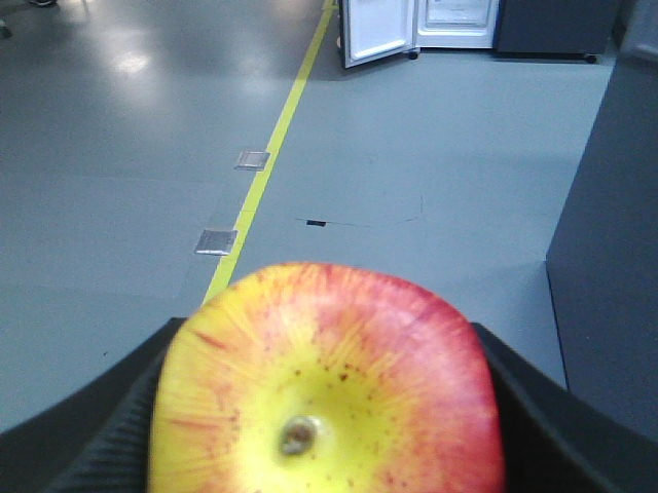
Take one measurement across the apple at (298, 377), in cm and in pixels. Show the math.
True size ≈ 6.0 cm
Opposite edges: (159, 377), (490, 377)
Size in the image = 490 − 159 = 331 px
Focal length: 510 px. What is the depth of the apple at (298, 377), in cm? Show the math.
Distance = focal length × true size / size in the image = 510 × 6.0 / 331 = 9.2 cm
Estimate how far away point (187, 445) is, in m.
0.085
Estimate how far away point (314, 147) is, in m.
2.053
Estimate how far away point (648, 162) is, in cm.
90.9
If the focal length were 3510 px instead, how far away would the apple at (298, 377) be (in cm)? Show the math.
Distance = focal length × true size / size in the image = 3510 × 6.0 / 331 = 63.6 cm
